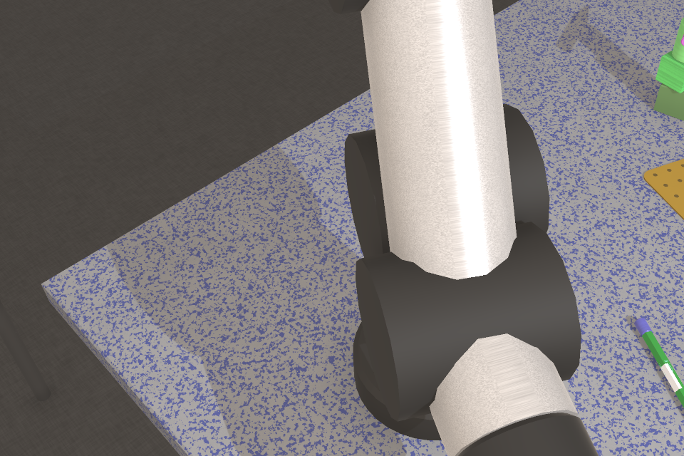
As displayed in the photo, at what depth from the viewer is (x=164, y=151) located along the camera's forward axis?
208.9cm

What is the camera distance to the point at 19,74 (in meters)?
2.358

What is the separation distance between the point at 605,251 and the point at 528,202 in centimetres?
27.7

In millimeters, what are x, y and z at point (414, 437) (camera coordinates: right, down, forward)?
(50, 145, 570)

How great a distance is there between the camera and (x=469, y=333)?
0.396 meters

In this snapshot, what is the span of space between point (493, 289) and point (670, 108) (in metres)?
0.491

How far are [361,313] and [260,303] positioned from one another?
8.39 inches

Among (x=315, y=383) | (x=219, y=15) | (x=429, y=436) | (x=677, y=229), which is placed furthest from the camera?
(x=219, y=15)

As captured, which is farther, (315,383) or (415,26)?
(315,383)

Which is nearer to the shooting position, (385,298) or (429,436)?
(385,298)

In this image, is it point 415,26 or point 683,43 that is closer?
point 415,26

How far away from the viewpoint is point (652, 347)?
24.06 inches

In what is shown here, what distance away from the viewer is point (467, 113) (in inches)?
15.59

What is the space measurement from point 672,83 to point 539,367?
49.0 cm

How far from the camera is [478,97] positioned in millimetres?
399

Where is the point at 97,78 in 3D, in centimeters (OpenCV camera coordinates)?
(-69.2, -42.5, 232.7)

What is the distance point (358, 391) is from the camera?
59.8cm

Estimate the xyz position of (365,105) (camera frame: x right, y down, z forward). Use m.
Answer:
(0.024, -0.125, 0.841)

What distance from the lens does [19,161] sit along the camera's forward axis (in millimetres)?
2089

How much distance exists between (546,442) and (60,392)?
4.604 ft

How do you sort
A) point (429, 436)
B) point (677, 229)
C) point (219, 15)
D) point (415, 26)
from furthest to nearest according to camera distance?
point (219, 15) → point (677, 229) → point (429, 436) → point (415, 26)

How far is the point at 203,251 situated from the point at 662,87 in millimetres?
465

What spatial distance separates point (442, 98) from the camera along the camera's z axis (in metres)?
0.394
